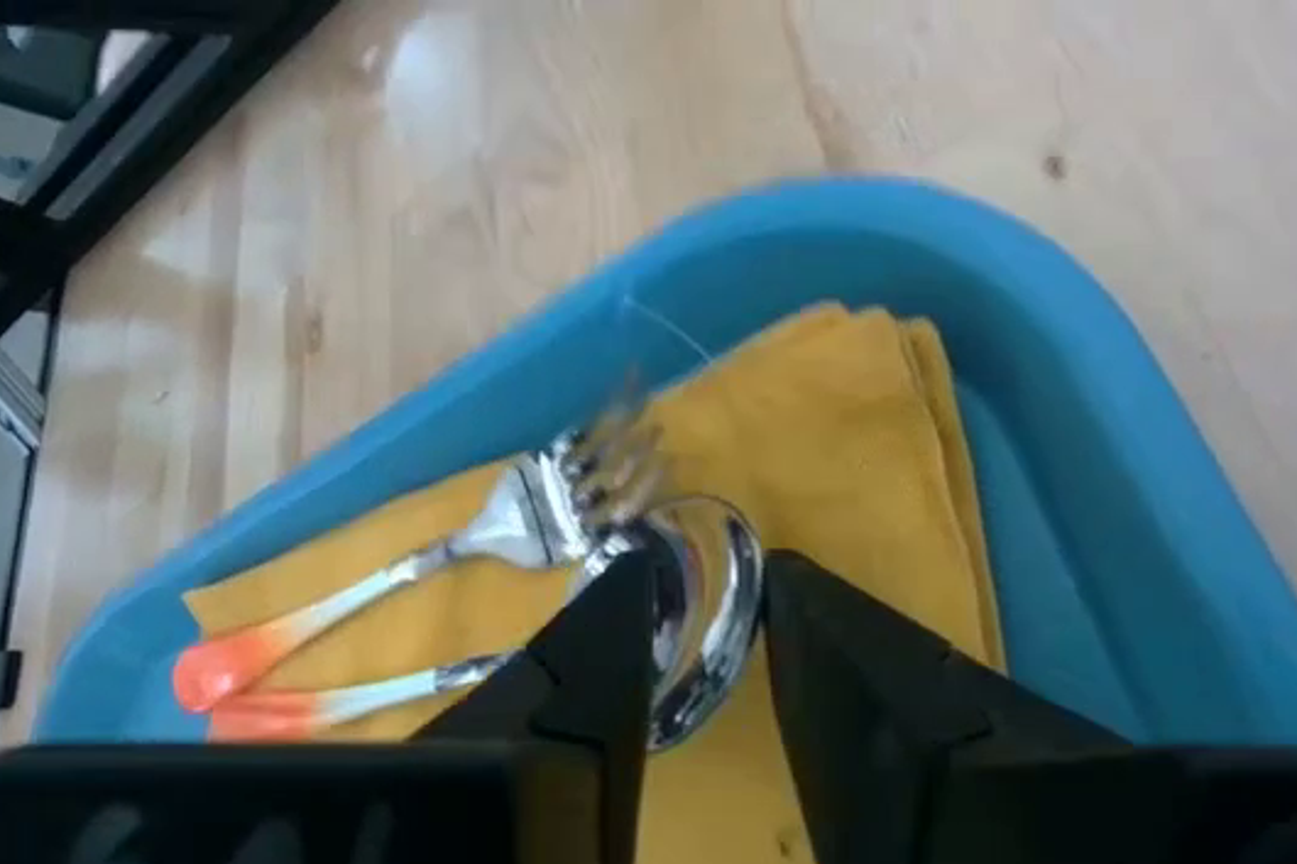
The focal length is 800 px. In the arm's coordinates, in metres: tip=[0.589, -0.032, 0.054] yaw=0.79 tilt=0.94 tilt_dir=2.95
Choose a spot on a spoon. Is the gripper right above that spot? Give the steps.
Spoon: pixel (703, 610)
Spot straight below the gripper: (730, 588)
Error right in the picture ≈ -0.004 m
Error up in the picture ≈ -0.004 m
Picture right, in the arm's axes = (cos(yaw), sin(yaw)) = (cos(0.79), sin(0.79)) = (0.704, 0.710)
Picture up, in the arm's axes = (-sin(yaw), cos(yaw)) = (-0.710, 0.704)
Move = error right · picture right + error up · picture up = -0.004 · (0.704, 0.710) + (-0.004) · (-0.710, 0.704) = (0.000, -0.006) m
Target = tip + move = (0.589, -0.032) + (0.000, -0.006) = (0.589, -0.038) m
Distance to move = √(0.000² + (-0.006)²) = 0.006 m
Lined up (within 0.02 m)? 0.006 < 0.02, so yes
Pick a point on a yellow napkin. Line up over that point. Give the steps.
Yellow napkin: pixel (869, 466)
Spot straight below the gripper: (730, 588)
Error right in the picture ≈ 0.018 m
Error up in the picture ≈ 0.017 m
Picture right, in the arm's axes = (cos(yaw), sin(yaw)) = (cos(0.79), sin(0.79)) = (0.704, 0.710)
Picture up, in the arm's axes = (-sin(yaw), cos(yaw)) = (-0.710, 0.704)
Move = error right · picture right + error up · picture up = 0.018 · (0.704, 0.710) + 0.017 · (-0.710, 0.704) = (0.001, 0.025) m
Target = tip + move = (0.589, -0.032) + (0.001, 0.025) = (0.590, -0.007) m
Distance to move = √(0.001² + 0.025²) = 0.025 m
Lined up to begin with (within 0.02 m)? 0.025 ≥ 0.02, so no
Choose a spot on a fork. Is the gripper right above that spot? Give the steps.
Fork: pixel (453, 551)
Spot straight below the gripper: (730, 588)
Error right in the picture ≈ -0.081 m
Error up in the picture ≈ 0.019 m
Picture right, in the arm's axes = (cos(yaw), sin(yaw)) = (cos(0.79), sin(0.79)) = (0.704, 0.710)
Picture up, in the arm's axes = (-sin(yaw), cos(yaw)) = (-0.710, 0.704)
Move = error right · picture right + error up · picture up = -0.081 · (0.704, 0.710) + 0.019 · (-0.710, 0.704) = (-0.071, -0.044) m
Target = tip + move = (0.589, -0.032) + (-0.071, -0.044) = (0.518, -0.076) m
Distance to move = √((-0.071)² + (-0.044)²) = 0.084 m
Lined up (within 0.02 m)? 0.084 ≥ 0.02, so no
